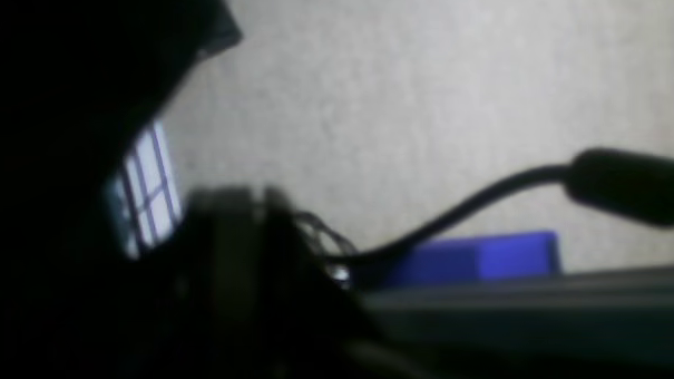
What's the depth to the spot at pixel (485,36)?
44.5in.
distance the spot at pixel (359,40) and the spot at pixel (277,80)
6.0in.
What depth does the camera see the spot at pixel (482,3) at?
44.8in.
I need to know: is the spot at pixel (277,80) over 20in from the camera? Answer yes or no.
Yes.
what is distance of the spot at pixel (389,145) to the camera
40.7in.
Which is closest to the camera between the spot at pixel (589,1) and the spot at pixel (359,40)?
The spot at pixel (359,40).
